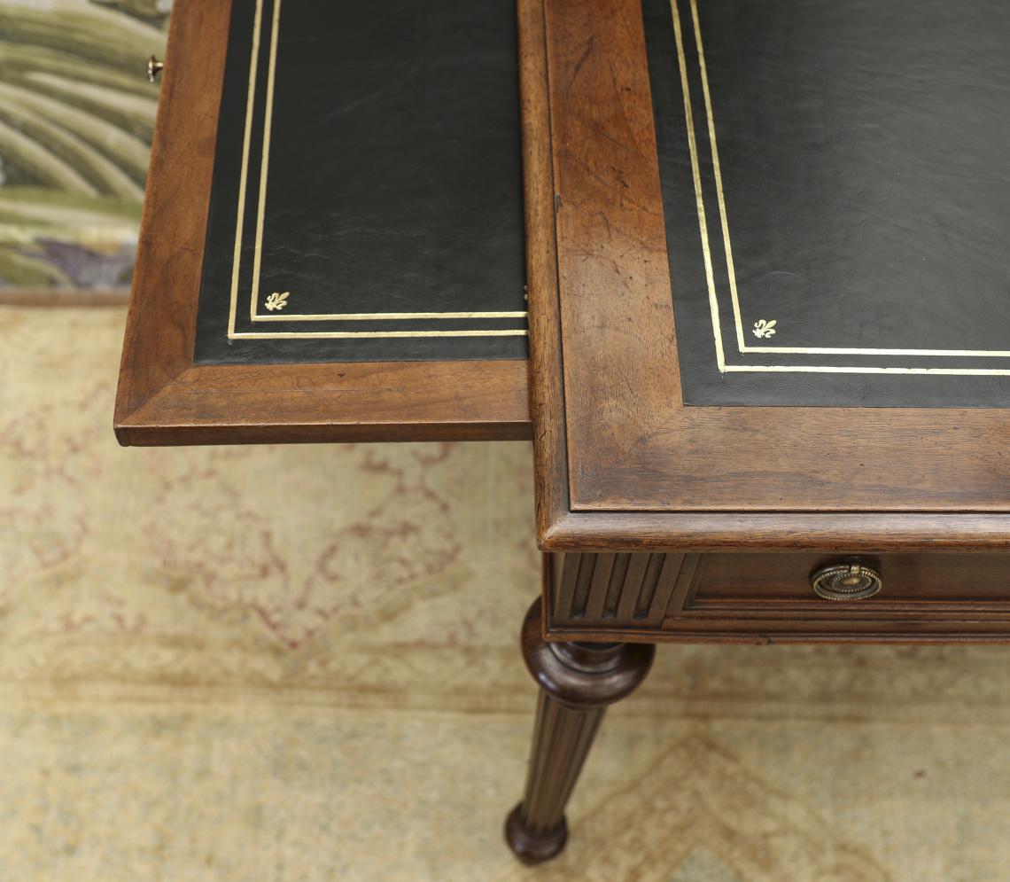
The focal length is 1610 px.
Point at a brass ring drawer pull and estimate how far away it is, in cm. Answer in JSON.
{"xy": [846, 581], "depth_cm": 110.4}
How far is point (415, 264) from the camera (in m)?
1.18
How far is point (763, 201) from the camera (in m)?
1.17
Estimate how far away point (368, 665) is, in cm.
165.0
